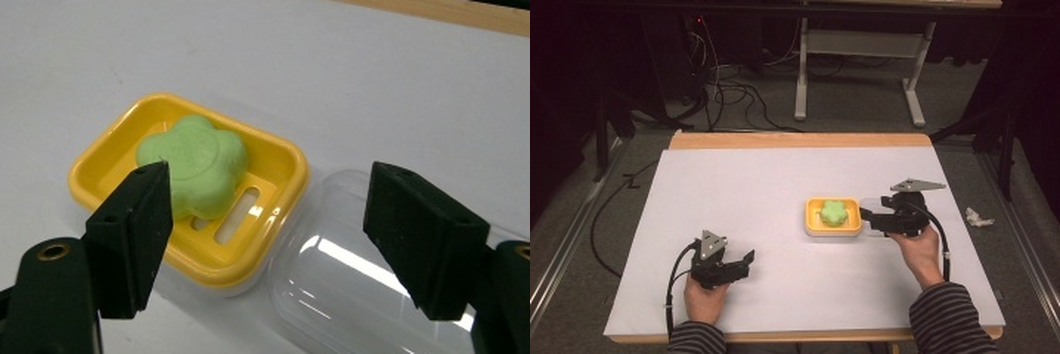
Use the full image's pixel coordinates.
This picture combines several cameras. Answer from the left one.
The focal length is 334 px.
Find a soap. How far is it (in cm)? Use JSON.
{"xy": [196, 163], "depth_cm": 18.1}
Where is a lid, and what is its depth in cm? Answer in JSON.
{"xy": [345, 272], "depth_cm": 18.4}
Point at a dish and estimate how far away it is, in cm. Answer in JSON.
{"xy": [98, 169], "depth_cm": 21.4}
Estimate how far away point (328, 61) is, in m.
0.285
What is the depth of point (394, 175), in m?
0.089
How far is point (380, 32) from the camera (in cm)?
30.0
